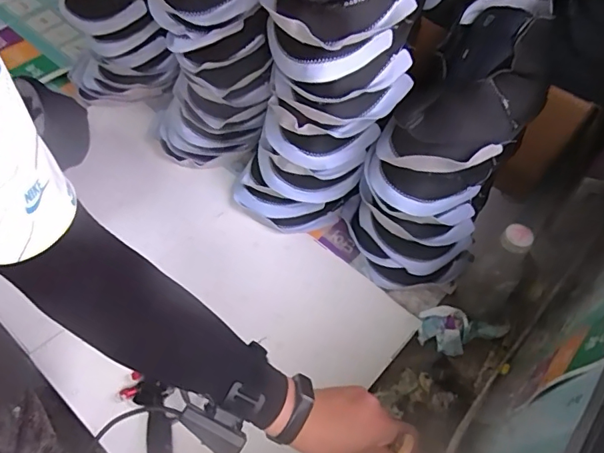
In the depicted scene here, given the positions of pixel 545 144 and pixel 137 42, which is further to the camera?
pixel 137 42

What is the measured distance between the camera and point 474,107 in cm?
68.6

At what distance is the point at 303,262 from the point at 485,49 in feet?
1.451

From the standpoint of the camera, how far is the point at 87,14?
97.5 centimetres

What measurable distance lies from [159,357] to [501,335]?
0.568 meters

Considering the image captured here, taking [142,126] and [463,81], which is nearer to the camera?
[463,81]

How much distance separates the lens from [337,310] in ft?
2.652

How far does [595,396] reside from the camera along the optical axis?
0.441 meters

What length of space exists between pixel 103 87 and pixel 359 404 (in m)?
0.878

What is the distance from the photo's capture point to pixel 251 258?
86.5 centimetres

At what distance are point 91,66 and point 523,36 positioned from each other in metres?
0.850

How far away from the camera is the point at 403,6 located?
63.5cm

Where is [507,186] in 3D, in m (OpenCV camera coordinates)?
(0.415, -0.081, 0.990)

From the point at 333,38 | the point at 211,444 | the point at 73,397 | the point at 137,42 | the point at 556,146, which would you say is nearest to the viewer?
the point at 211,444

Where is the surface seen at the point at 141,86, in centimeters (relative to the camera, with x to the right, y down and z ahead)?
(-34.4, -30.0, 104.8)

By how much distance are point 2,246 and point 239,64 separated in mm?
575

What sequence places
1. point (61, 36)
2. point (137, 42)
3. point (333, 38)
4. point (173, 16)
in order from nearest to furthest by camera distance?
point (333, 38) < point (173, 16) < point (137, 42) < point (61, 36)

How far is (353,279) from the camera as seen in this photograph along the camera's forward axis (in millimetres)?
851

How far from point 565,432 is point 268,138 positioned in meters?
0.584

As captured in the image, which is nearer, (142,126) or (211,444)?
(211,444)

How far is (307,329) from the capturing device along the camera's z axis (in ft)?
2.532

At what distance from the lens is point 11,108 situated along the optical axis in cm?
32.7

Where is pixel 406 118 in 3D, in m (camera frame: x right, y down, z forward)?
(0.151, -0.157, 0.709)
